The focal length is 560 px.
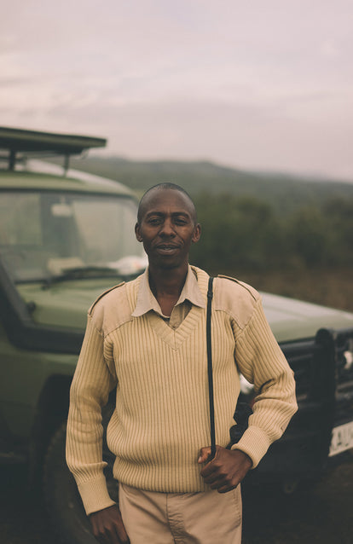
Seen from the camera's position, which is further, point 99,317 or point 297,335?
point 297,335

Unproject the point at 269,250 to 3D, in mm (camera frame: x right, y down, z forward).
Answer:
(4990, -1173, 30250)

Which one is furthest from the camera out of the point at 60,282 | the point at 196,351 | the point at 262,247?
the point at 262,247

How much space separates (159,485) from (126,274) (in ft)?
7.28

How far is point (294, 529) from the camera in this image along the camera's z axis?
3.36 meters

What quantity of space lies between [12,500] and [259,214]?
35900 millimetres

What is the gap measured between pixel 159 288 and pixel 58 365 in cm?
141

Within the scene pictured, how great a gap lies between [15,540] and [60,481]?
21.7 inches

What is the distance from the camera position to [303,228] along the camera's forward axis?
30734mm

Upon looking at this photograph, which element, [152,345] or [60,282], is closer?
[152,345]

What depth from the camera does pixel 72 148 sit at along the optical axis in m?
4.29

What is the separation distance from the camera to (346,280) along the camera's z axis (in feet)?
64.5

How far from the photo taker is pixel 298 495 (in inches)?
150

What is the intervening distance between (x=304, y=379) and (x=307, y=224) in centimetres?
2875

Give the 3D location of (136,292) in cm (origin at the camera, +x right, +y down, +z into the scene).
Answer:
(-13, 7, 185)

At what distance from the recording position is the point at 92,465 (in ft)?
5.98

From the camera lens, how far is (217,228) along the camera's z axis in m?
29.2

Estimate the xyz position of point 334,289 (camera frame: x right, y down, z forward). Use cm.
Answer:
(452, 50, 1603)

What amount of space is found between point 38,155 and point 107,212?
0.99 metres

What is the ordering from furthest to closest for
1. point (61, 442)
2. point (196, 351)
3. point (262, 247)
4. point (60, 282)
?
point (262, 247) → point (60, 282) → point (61, 442) → point (196, 351)

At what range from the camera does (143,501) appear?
5.84ft

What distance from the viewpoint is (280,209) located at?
193 feet

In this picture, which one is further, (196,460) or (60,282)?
(60,282)
